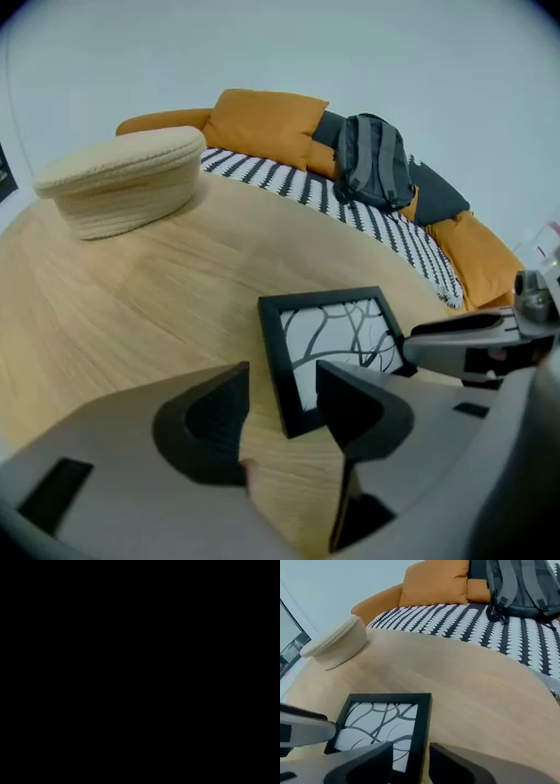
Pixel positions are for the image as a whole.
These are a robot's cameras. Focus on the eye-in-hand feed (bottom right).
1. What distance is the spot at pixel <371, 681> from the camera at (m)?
0.215 metres.
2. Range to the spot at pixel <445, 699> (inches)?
5.9 inches.
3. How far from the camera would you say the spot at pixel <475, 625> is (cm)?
40.8 centimetres.
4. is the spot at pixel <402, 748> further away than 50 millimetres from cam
Yes.
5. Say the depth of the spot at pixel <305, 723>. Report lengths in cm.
7.6 centimetres.
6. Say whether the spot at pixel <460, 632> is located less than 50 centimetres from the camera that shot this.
Yes.
